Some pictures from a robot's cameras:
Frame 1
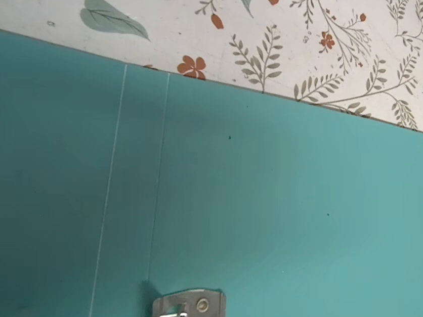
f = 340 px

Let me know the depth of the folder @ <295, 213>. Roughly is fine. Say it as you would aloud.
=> Twenty centimetres.
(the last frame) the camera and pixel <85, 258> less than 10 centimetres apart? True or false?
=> False.
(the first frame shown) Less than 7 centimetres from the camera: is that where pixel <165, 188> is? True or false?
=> False.
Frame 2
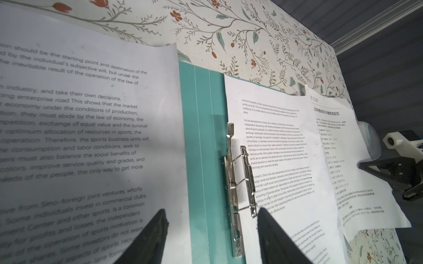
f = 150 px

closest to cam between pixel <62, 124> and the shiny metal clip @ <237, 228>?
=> Pixel <62, 124>.
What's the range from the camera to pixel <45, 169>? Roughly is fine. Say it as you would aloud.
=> Ten centimetres.
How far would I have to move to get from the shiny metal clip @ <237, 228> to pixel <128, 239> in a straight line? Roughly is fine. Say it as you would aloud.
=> Ten centimetres.
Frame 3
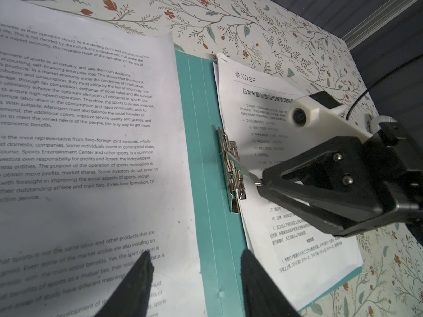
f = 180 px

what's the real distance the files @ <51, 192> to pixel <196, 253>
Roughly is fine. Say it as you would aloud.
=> Thirteen centimetres.
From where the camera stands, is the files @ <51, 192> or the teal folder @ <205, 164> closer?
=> The files.
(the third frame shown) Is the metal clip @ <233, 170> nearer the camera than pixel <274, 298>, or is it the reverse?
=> Pixel <274, 298>.
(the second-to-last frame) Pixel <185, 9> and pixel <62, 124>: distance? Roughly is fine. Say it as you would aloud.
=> Nineteen centimetres.
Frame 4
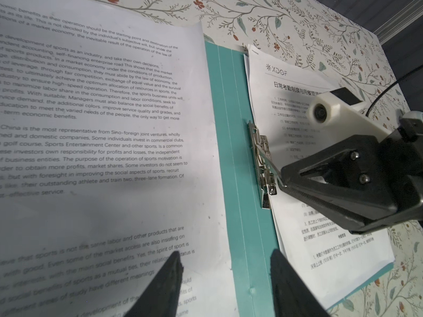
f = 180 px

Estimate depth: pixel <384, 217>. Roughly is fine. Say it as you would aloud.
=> Thirteen centimetres.
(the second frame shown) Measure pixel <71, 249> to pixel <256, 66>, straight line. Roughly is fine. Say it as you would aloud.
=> Thirty centimetres.
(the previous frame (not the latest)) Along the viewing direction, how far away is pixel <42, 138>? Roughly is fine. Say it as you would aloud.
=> Thirteen centimetres.
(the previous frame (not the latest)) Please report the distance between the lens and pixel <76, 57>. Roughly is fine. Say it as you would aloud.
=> Sixteen centimetres.
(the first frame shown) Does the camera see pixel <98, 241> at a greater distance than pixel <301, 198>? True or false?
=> False.
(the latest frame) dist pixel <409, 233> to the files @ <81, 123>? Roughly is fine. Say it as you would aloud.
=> Fifty centimetres.
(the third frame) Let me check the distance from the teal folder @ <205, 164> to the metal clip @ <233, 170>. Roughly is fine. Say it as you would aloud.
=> Three centimetres.
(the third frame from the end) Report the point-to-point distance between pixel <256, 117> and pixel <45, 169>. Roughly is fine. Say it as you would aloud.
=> Twenty-two centimetres.
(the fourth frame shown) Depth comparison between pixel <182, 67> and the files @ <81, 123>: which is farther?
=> Pixel <182, 67>.
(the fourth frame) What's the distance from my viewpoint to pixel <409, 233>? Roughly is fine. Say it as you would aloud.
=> Twenty-nine centimetres.
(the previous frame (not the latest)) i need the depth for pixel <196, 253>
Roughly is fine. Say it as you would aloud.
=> Seventeen centimetres.
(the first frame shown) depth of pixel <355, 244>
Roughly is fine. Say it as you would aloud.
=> Twenty centimetres.
